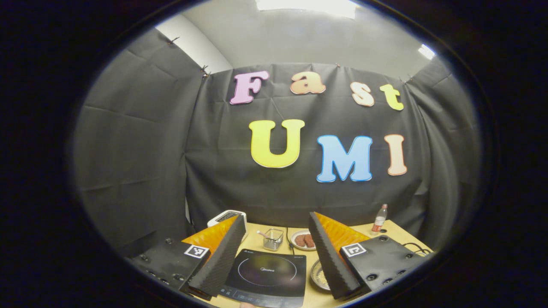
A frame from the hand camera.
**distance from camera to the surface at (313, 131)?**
0.806 meters

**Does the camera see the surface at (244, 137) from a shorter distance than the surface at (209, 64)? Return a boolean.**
true

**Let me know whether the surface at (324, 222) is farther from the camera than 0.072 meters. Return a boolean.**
true

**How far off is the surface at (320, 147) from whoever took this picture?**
0.787 meters

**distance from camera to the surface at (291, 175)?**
0.801 meters

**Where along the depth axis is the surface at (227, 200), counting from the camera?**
0.858 meters

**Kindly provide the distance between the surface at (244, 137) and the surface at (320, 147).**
0.485 meters

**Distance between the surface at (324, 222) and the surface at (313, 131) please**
0.753 meters

